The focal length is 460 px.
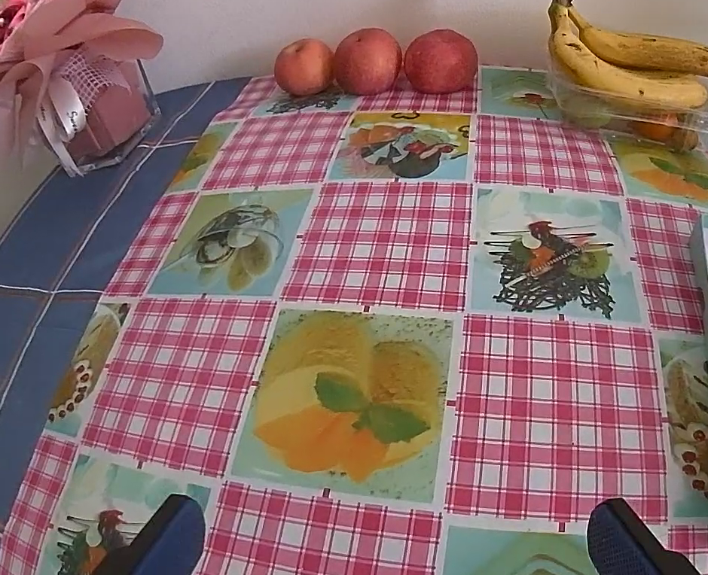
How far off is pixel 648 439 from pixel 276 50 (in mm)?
599

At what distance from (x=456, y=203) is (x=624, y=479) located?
0.229m

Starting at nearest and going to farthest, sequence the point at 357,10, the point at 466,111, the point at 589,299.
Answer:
1. the point at 589,299
2. the point at 466,111
3. the point at 357,10

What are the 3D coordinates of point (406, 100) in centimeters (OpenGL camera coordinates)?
(5.3, 20.5, -47.2)

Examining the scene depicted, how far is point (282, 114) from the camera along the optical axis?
482 millimetres

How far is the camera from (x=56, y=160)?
22.61 inches

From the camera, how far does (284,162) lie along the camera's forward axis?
1.365 feet

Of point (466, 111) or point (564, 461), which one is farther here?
point (466, 111)

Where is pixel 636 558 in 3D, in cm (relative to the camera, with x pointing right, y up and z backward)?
(5.5, -5.1, -6.6)

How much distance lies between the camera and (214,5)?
521mm

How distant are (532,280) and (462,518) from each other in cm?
16.2

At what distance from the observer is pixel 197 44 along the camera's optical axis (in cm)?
56.8

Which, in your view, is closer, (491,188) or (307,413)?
(307,413)

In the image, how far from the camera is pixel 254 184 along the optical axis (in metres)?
0.406

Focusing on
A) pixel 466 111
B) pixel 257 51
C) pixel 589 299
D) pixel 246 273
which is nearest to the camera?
pixel 589 299

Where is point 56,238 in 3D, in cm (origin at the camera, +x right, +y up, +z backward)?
(-33.3, 6.8, -44.0)

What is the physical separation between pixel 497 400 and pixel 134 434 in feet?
0.747

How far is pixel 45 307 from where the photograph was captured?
0.371 m

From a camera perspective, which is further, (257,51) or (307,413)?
(257,51)

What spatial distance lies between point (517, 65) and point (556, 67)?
0.144 meters

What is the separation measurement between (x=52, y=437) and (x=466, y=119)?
1.477 ft

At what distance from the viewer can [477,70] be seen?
18.23 inches

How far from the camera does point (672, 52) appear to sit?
32.9 cm
